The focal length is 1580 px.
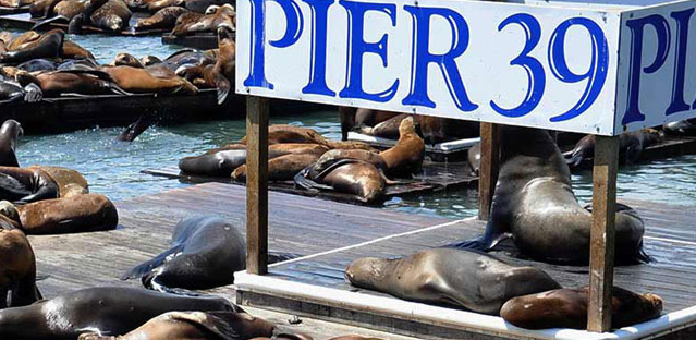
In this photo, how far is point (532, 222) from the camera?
6.36 m

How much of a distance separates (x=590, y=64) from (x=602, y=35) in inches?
4.3

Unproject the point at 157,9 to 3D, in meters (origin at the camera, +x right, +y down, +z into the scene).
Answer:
(-2.56, -2.16, 21.23)

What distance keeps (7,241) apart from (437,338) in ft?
5.43

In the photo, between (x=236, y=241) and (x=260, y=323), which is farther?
(x=236, y=241)

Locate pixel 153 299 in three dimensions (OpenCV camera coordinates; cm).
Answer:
(-69, 46, 558)

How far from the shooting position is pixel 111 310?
5553 millimetres

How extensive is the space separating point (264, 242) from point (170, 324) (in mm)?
958

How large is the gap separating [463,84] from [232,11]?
13.8 metres

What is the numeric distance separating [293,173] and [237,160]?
470 millimetres

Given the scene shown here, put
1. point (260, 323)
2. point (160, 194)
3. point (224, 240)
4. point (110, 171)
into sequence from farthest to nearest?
point (110, 171) > point (160, 194) > point (224, 240) > point (260, 323)

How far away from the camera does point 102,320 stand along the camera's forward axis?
18.2 feet

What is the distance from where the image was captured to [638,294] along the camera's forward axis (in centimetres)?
546

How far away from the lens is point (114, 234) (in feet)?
25.0

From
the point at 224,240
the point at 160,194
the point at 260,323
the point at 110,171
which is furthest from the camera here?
the point at 110,171

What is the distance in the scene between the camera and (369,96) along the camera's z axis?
576cm

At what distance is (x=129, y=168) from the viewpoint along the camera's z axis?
37.5 feet

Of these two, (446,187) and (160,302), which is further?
(446,187)

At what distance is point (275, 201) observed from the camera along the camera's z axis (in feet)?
28.1

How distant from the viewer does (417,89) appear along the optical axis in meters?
5.65

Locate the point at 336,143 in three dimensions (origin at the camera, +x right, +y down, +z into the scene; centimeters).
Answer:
(-8, -18, 1087)

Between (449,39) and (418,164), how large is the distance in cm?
466

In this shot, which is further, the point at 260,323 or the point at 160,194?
the point at 160,194
